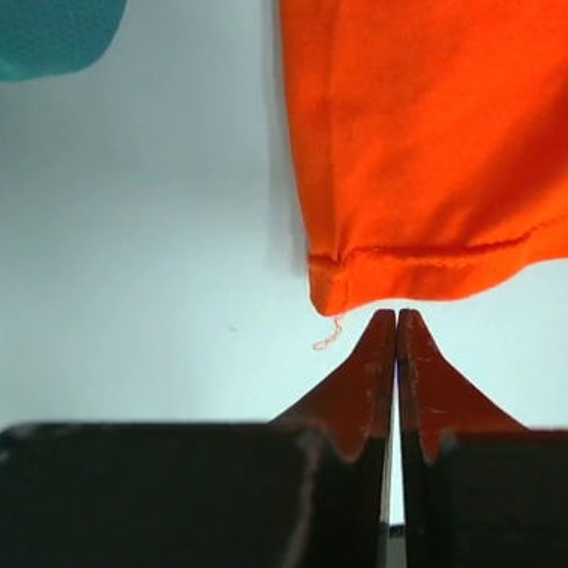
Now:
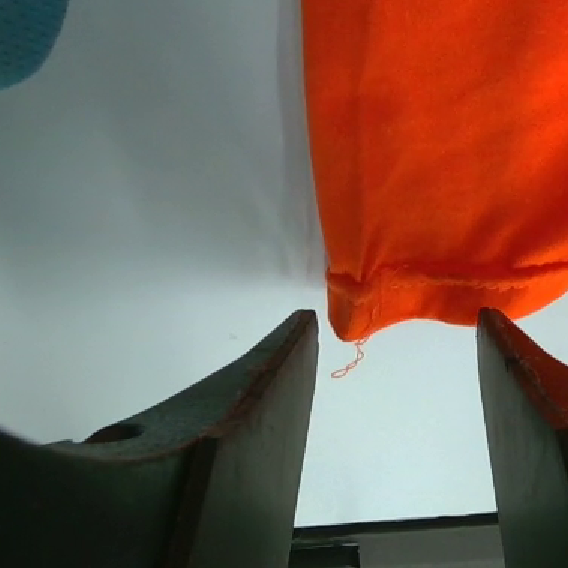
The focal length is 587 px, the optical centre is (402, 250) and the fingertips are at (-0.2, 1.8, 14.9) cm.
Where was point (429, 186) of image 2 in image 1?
[391, 177]
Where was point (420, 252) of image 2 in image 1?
[387, 236]
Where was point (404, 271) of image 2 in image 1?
[375, 253]
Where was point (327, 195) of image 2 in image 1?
[305, 185]
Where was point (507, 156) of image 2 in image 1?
[455, 149]
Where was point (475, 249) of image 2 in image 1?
[435, 232]
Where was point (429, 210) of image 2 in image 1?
[392, 199]
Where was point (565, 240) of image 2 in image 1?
[510, 221]
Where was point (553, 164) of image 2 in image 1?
[495, 155]
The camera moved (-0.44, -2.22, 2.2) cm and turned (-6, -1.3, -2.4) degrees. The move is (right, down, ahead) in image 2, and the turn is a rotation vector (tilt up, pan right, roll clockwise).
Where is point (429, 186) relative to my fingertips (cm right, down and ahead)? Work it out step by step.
In image 1: (391, 177)
Lens distortion: small
Corrected for the turn = (391, 177) rotated by (6, 1.3, 2.4) degrees = (409, 113)
Parallax in y = 113 - 186 = -73 px
Pixels from centre = 113 - 250 = -137 px
Depth = (focal length × move down - pixels from centre × move ahead) / parallax = (587 × (-2.22) - (-137) × 2.2) / (-73) = (-1303.14 - (-301.4)) / (-73) = -1001.74 / (-73) = 13.7 cm
Right of the camera = (x - centre x) × depth / focal length = (429 - 402) × 13.7 / 587 = 0.6 cm
Down from the camera = (y - centre y) × depth / focal length = (186 - 250) × 13.7 / 587 = -1.5 cm
From the fingertips = (right, down, depth) - fingertips = (0.6, -1.5, 13.7) - (-0.2, 1.8, 14.9) = (0.8, -3.3, -1.2) cm
Would closing now pinch that exact spot? no
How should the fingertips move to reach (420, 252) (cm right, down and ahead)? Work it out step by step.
In image 1: (387, 236)
Lens distortion: small
Corrected for the turn = (387, 236) rotated by (6, 1.3, 2.4) degrees = (402, 174)
Parallax in y = 174 - 252 = -78 px
Pixels from centre = 174 - 250 = -76 px
Depth = (focal length × move down - pixels from centre × move ahead) / parallax = (587 × (-2.22) - (-76) × 2.2) / (-78) = (-1303.14 - (-167.2)) / (-78) = -1135.94 / (-78) = 14.6 cm
Right of the camera = (x - centre x) × depth / focal length = (420 - 402) × 14.6 / 587 = 0.4 cm
Down from the camera = (y - centre y) × depth / focal length = (252 - 250) × 14.6 / 587 = 0.0 cm
From the fingertips = (right, down, depth) - fingertips = (0.4, 0.0, 14.6) - (-0.2, 1.8, 14.9) = (0.6, -1.8, -0.3) cm
Would closing now pinch that exact spot? maybe
